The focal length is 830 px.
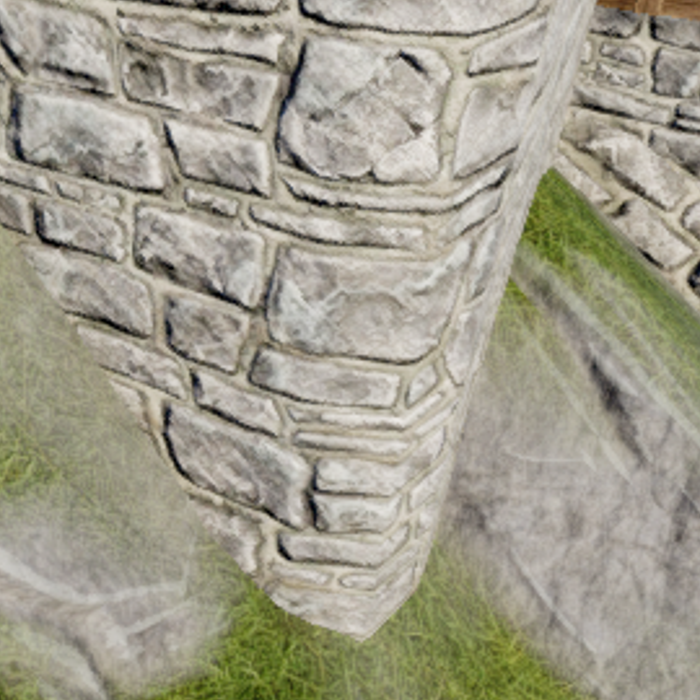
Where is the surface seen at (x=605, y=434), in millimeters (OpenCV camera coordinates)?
(1462, 429, 5706)

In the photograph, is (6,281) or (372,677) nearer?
(6,281)

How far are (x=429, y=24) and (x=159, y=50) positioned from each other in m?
1.04

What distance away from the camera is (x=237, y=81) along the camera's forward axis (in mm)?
3024

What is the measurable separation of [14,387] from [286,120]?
2.06 metres

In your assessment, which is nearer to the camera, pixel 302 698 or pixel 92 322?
pixel 92 322

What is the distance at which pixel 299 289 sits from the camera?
11.7ft

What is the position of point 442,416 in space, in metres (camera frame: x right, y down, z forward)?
(0.40, 0.28, 4.42)

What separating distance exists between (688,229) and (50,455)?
5.29 meters

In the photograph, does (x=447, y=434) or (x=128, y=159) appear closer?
(x=128, y=159)

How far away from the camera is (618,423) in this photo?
5.71 metres

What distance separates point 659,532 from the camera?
5.86 meters

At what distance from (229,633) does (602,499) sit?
2424 millimetres

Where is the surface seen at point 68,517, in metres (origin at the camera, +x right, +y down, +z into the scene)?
(-1.43, 0.82, 4.23)

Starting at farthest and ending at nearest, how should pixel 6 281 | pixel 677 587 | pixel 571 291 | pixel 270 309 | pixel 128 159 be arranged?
pixel 677 587 > pixel 571 291 > pixel 6 281 > pixel 270 309 > pixel 128 159

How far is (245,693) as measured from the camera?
4.85 meters

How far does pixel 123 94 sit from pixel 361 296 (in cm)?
131

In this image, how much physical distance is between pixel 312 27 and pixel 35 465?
261cm

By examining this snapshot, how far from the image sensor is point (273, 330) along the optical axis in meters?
3.79

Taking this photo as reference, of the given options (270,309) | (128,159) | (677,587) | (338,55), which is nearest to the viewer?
(338,55)

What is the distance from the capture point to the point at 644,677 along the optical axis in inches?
239

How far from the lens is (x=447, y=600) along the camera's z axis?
583 cm

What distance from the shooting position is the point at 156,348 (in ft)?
13.7
